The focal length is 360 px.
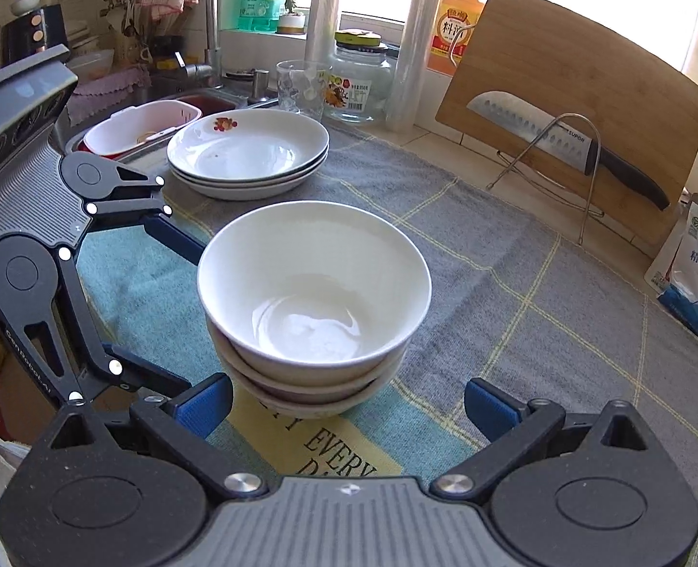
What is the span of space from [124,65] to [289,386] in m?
1.18

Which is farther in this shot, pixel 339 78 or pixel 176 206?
pixel 339 78

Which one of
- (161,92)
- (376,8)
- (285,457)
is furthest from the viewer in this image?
(161,92)

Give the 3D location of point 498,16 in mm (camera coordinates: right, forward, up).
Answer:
(210, 372, 379)

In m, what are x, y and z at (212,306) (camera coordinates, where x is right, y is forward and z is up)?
(-0.061, 0.154, -0.010)

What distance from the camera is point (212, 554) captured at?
3.5 cm

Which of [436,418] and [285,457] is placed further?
[436,418]

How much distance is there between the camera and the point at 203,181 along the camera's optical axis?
31.1 centimetres

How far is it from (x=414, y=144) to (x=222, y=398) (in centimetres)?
49.6

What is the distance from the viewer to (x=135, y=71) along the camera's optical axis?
0.78 meters

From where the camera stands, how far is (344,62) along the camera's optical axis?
0.48 meters

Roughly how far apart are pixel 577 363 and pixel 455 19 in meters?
0.52

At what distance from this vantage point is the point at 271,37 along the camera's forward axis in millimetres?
643

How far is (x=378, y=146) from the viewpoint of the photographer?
0.48m

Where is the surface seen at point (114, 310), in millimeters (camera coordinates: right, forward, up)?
(-187, 242, -20)

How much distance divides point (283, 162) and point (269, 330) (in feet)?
0.85

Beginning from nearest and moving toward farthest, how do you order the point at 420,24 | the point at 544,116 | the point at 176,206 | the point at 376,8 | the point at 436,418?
the point at 436,418
the point at 176,206
the point at 544,116
the point at 420,24
the point at 376,8

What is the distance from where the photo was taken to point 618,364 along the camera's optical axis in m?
0.27

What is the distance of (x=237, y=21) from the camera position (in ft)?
2.27

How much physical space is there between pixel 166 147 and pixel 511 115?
0.48m

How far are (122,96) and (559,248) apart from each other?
1.11 metres

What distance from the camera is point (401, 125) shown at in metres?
0.54

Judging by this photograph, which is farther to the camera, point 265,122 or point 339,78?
point 339,78
